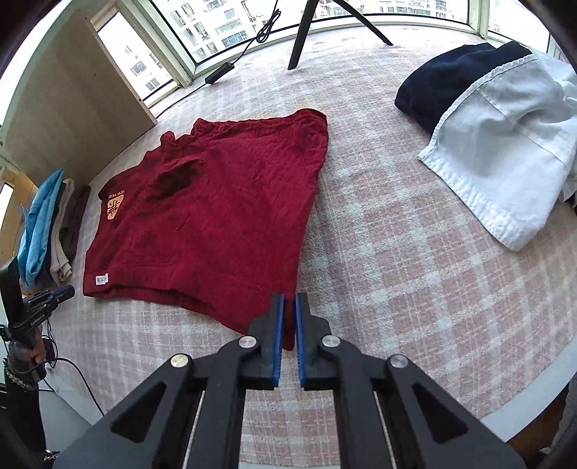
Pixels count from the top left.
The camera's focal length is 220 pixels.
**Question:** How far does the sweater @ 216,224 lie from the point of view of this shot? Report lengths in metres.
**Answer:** roughly 0.211 metres

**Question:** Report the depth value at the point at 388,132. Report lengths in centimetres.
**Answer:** roughly 20.0 centimetres

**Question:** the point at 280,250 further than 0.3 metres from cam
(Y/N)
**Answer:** N

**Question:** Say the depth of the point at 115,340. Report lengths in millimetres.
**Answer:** roughly 213 millimetres

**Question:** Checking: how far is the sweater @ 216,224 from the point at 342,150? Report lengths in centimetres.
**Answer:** roughly 14.6 centimetres

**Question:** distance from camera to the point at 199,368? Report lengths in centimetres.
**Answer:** roughly 6.3 centimetres

